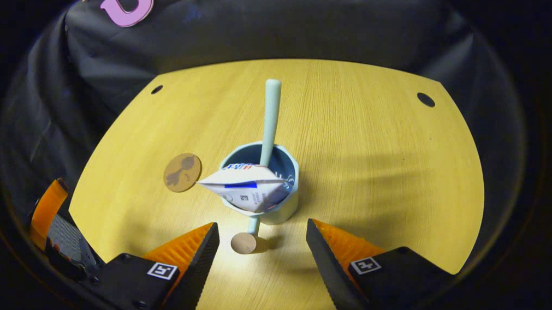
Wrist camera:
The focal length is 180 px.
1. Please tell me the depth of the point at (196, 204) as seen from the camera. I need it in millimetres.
248
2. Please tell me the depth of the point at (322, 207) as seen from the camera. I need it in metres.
0.223
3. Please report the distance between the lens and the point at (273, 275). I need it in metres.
0.177
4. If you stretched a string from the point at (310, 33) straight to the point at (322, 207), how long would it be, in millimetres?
486
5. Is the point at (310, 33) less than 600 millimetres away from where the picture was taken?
Yes
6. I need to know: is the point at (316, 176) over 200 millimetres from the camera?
Yes
